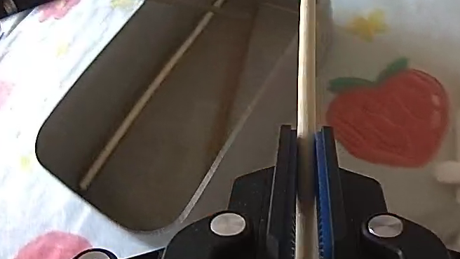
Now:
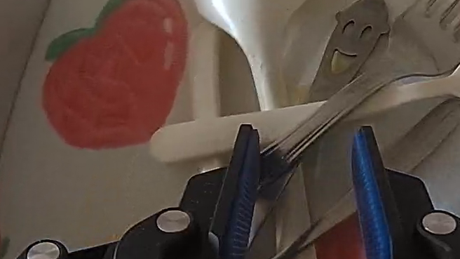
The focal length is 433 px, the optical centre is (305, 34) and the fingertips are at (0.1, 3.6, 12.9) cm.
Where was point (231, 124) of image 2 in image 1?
out of view
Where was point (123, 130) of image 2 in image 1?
[398, 157]
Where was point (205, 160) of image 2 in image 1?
out of view
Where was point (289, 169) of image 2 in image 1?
out of view
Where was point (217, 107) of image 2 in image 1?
out of view
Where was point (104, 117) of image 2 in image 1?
[382, 144]
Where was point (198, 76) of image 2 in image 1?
out of view
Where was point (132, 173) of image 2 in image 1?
[406, 184]
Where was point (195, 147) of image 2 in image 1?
out of view
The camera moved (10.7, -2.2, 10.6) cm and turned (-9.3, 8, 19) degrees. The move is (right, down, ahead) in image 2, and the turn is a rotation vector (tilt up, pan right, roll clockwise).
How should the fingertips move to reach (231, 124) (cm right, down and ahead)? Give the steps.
In image 1: out of view, so can't triangulate
Estimated depth: about 13.6 cm
Right of the camera = (x - centre x) * depth / focal length = (231 - 305) * 13.6 / 433 = -2.3 cm
Down from the camera = (y - centre y) * depth / focal length = (124 - 34) * 13.6 / 433 = 2.8 cm
Offset = (right, down, depth) - fingertips = (-2.3, 2.8, 13.6) - (0.1, 3.6, 12.9) = (-2.4, -0.8, 0.7) cm
Would the fingertips close on that exact spot? maybe
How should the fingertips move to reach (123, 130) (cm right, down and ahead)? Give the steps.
In image 1: (398, 157)
Lens distortion: too large to triangulate
Estimated depth: about 15.7 cm
Right of the camera: about -7.2 cm
Down from the camera: about 3.8 cm
Offset = (right, down, depth) - fingertips = (-7.2, 3.8, 15.7) - (0.1, 3.6, 12.9) = (-7.3, 0.2, 2.8) cm
Would the fingertips close on that exact spot? no
